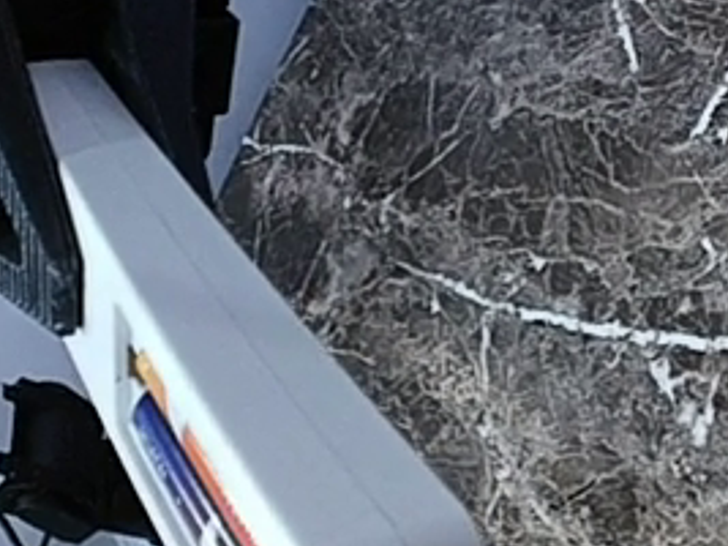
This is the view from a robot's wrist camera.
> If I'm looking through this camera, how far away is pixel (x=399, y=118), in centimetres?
56.6 cm.
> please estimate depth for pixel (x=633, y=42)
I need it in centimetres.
42.6 cm.
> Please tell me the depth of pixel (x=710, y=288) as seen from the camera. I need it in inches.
13.9 in.
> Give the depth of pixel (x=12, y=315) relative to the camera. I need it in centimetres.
74.1 cm.
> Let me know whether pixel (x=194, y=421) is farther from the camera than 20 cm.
No.
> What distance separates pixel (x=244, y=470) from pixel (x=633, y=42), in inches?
15.1 in.
